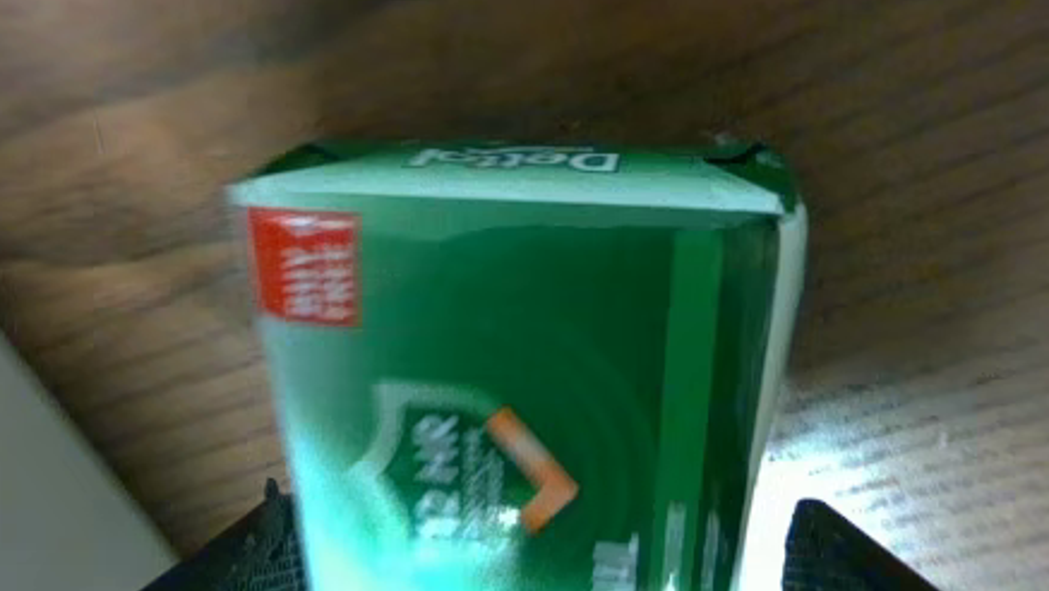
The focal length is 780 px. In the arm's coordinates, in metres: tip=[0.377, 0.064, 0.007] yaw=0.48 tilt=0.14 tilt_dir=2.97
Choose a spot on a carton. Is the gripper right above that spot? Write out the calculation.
Carton: pixel (505, 327)
Going straight down, the gripper lands at: (545, 560)
Offset right in the picture ≈ -0.002 m
Offset up in the picture ≈ 0.036 m
Picture right, in the arm's axes = (cos(yaw), sin(yaw)) = (cos(0.48), sin(0.48)) = (0.887, 0.462)
Picture up, in the arm's axes = (-sin(yaw), cos(yaw)) = (-0.462, 0.887)
Move = offset right × picture right + offset up × picture up = -0.002 × (0.887, 0.462) + 0.036 × (-0.462, 0.887) = (-0.018, 0.031) m
Target = tip + move = (0.377, 0.064) + (-0.018, 0.031) = (0.359, 0.095) m
Length of the move = √((-0.018)² + 0.031²) = 0.036 m
Lined up (within 0.02 m)? 0.036 ≥ 0.02, so no
